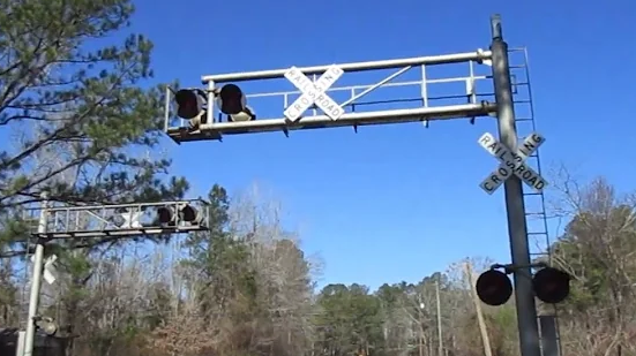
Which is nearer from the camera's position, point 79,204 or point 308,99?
point 308,99

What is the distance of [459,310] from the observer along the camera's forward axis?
5271 cm

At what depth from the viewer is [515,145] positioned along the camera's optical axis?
29.3ft

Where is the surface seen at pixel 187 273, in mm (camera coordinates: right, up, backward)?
(-12319, -9041, -67644)

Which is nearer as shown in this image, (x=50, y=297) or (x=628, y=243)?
(x=628, y=243)

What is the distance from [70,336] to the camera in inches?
2004

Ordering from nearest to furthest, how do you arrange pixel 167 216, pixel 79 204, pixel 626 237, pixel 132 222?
pixel 167 216 → pixel 132 222 → pixel 79 204 → pixel 626 237

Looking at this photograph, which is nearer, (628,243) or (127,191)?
(127,191)

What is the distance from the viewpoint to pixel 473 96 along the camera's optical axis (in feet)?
30.7

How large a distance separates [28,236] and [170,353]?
43.3 meters

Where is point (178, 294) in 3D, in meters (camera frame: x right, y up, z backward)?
(-12.97, -10.82, -66.54)

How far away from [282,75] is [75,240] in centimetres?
1661

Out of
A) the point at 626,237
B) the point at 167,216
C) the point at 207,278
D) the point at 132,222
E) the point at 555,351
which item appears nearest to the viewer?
the point at 555,351

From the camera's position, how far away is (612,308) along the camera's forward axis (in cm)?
3047

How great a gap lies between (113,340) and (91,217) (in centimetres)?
4209

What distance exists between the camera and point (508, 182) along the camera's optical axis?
8949mm

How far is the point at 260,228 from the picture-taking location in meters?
68.6

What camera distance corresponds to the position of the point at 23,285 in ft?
101

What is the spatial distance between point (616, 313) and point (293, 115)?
24.9 m

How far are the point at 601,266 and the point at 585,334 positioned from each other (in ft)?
31.1

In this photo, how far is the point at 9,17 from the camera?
808 inches

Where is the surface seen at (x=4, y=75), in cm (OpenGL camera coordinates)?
(-994, 325, -2257)

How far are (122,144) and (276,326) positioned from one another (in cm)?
4753
